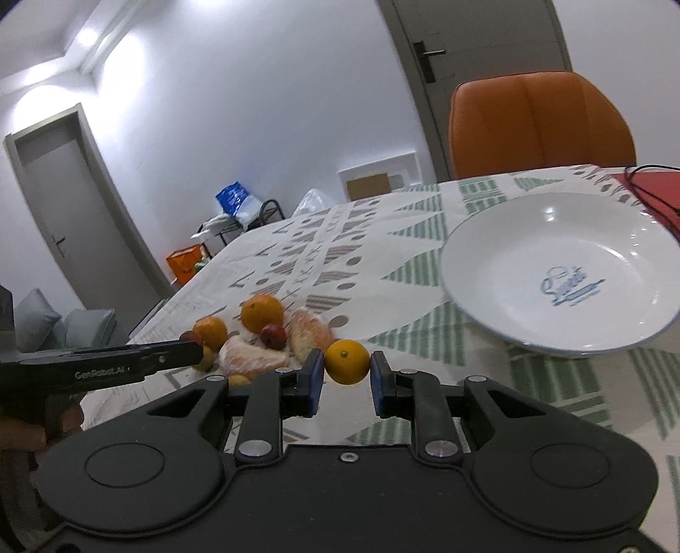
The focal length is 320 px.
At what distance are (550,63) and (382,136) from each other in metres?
1.010

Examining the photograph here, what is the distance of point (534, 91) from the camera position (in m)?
0.553

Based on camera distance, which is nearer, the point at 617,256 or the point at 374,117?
the point at 617,256

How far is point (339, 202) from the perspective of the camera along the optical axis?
1.838 metres

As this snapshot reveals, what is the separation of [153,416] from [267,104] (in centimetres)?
191.5

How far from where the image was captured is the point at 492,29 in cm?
104.6

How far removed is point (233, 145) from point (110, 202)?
1306mm

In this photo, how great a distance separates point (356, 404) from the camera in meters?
0.198

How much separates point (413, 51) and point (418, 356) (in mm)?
1588

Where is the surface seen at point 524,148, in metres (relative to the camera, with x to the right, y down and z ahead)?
(0.396, -0.301, 0.596)

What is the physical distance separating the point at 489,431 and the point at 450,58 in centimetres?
166.6

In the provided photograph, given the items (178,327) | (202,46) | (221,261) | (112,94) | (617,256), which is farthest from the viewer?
(112,94)

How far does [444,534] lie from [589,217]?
298mm

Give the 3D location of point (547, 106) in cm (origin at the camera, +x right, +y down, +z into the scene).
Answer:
(46.0, -40.7, 54.9)

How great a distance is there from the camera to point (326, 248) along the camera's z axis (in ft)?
1.300

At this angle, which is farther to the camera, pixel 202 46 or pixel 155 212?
pixel 155 212

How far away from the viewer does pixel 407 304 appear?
263 millimetres

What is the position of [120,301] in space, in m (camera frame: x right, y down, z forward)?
(-1.937, 0.171, 2.167)

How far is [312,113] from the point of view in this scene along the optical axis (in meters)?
1.579

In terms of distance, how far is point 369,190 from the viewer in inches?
67.45

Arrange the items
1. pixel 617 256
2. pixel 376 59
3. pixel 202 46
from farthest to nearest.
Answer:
pixel 202 46 > pixel 376 59 > pixel 617 256

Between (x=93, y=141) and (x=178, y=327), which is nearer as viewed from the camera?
(x=178, y=327)

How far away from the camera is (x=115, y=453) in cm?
4.4
